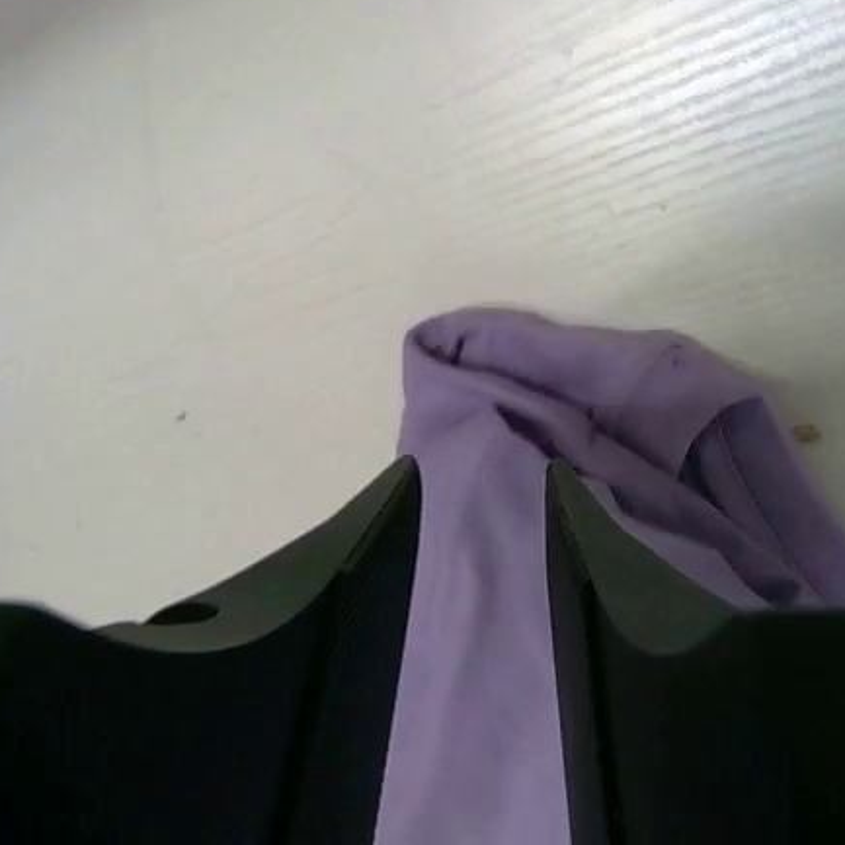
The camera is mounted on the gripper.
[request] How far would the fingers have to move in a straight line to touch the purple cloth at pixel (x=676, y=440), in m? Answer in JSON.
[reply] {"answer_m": 0.049}
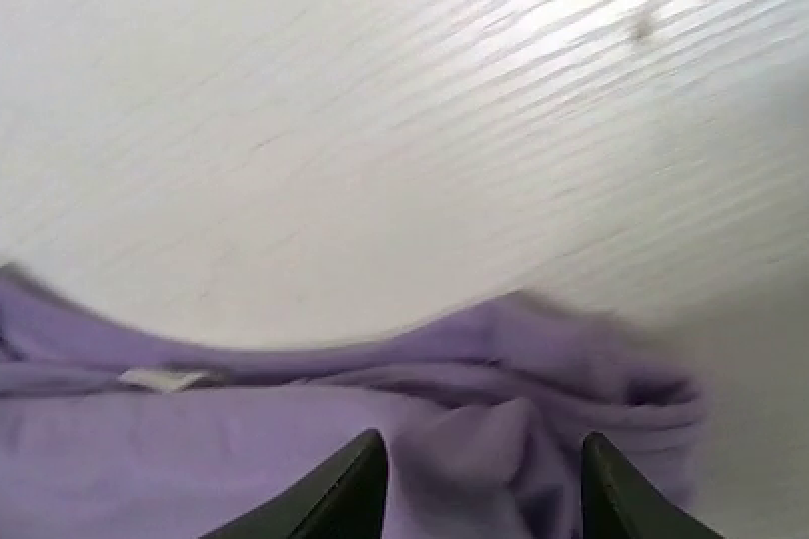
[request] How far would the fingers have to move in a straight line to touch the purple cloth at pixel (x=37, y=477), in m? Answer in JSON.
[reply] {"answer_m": 0.153}
